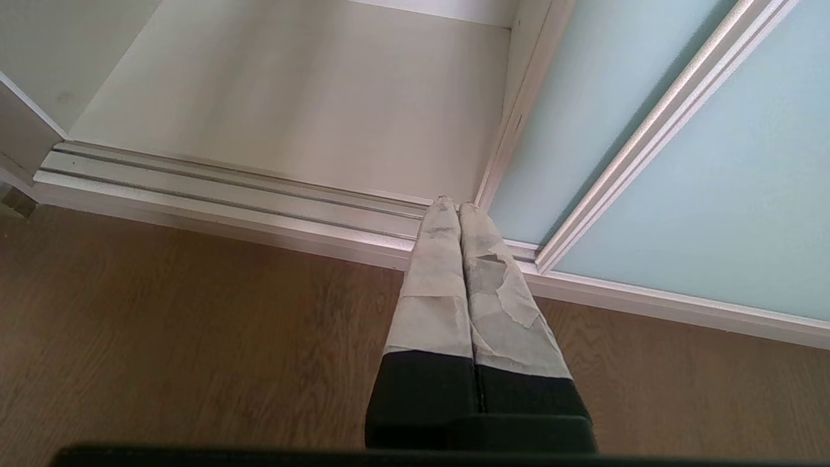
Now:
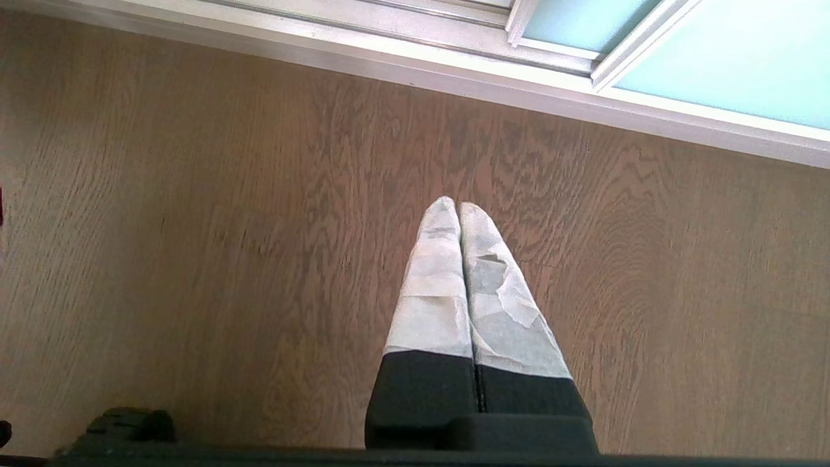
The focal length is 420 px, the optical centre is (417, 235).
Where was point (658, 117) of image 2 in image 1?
[593, 293]
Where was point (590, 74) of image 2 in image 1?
[534, 260]
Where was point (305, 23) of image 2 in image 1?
[312, 223]
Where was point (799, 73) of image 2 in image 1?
[680, 262]
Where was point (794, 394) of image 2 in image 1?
out of view
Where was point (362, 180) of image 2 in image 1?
[350, 348]
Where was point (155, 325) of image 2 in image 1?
out of view
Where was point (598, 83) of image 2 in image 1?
[541, 267]
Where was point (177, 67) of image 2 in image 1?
[202, 254]
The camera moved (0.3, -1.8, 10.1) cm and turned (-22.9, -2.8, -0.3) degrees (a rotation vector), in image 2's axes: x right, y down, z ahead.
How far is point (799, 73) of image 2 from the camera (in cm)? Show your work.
In image 1: (680, 262)
Lens distortion: small
Without the rotation = (680, 262) rotated by (22.9, 2.8, 0.3) degrees = (726, 88)
Parallax in x = 726 − 799 = -73 px
Pixels from centre = 726 − 417 = 309 px
Depth = (focal length × move right − pixels from centre × move ahead) ÷ parallax = (420 × 0.3 − 309 × 10.1) ÷ (-73) = (126 − 3120.9) ÷ (-73) = -2994.9 ÷ (-73) = 41.0 cm
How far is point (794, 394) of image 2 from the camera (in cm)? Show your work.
In image 1: out of view, so can't triangulate
Depth ≈ 58.7 cm
